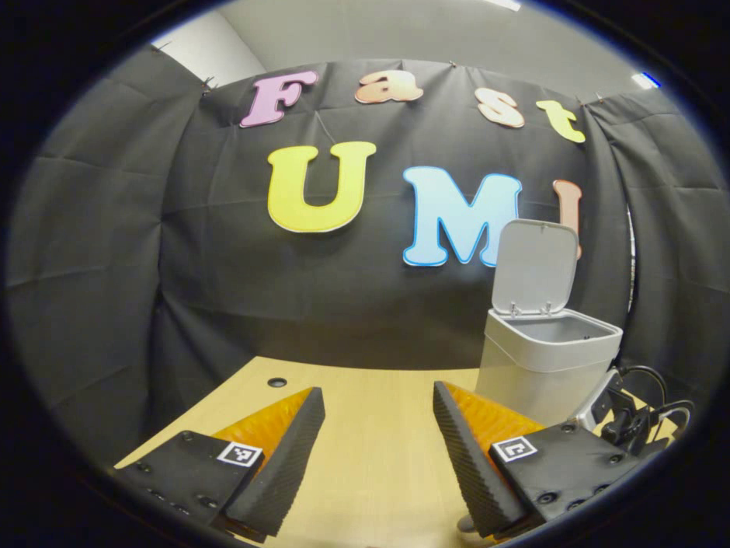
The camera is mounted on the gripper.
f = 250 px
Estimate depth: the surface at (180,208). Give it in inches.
29.3 inches from the camera.
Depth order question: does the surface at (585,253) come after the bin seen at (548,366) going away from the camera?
Yes.
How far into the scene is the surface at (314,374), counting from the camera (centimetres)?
68.2 centimetres.
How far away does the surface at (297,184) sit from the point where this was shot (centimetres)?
It's roughly 74.6 centimetres from the lens.
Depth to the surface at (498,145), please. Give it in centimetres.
Its depth is about 74.7 centimetres.
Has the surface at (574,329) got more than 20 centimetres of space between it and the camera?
Yes.
